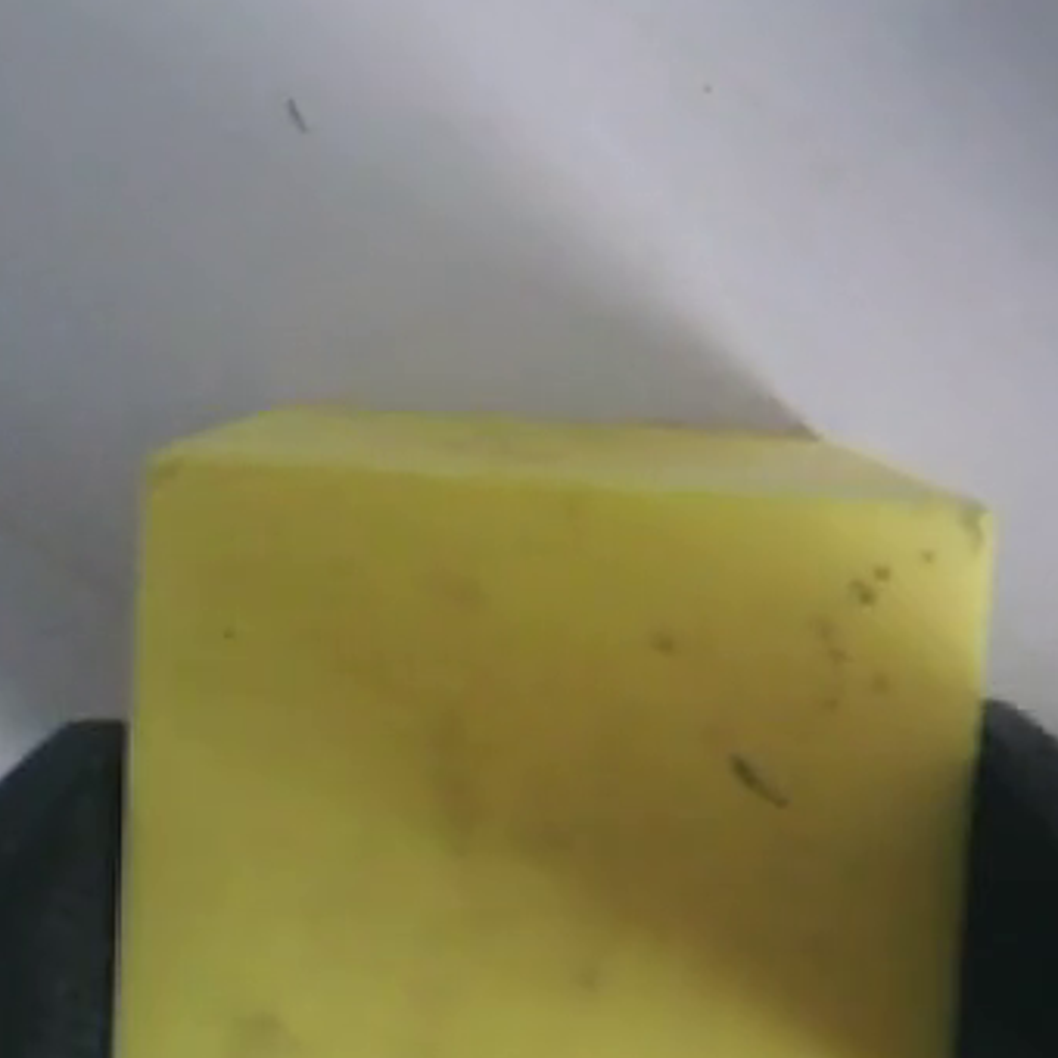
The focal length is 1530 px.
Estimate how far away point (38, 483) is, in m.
0.17
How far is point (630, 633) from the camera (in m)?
0.10
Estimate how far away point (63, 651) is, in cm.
16.6
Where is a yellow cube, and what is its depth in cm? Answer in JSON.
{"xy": [558, 739], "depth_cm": 9.9}
